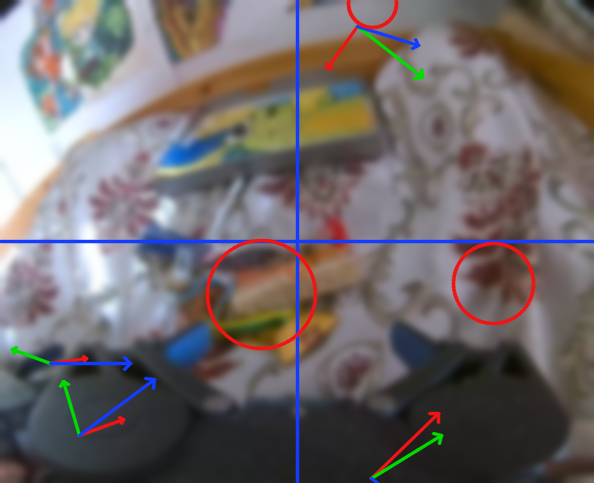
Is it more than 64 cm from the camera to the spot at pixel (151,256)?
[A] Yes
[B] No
B

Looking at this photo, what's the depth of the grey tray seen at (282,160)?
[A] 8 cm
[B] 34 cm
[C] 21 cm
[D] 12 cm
B

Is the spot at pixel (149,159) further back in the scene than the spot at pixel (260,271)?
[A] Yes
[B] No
A

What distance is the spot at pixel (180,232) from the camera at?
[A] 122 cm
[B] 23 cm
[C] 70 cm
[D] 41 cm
D

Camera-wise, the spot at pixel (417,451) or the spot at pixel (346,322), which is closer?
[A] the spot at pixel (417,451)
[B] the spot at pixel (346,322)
A

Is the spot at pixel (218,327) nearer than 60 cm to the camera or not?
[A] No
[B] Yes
B

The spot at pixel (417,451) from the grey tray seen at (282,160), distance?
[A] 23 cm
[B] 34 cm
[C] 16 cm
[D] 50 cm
B

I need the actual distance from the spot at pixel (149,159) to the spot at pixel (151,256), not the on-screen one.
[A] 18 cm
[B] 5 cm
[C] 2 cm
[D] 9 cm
A

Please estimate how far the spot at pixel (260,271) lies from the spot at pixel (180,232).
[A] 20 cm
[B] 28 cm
A

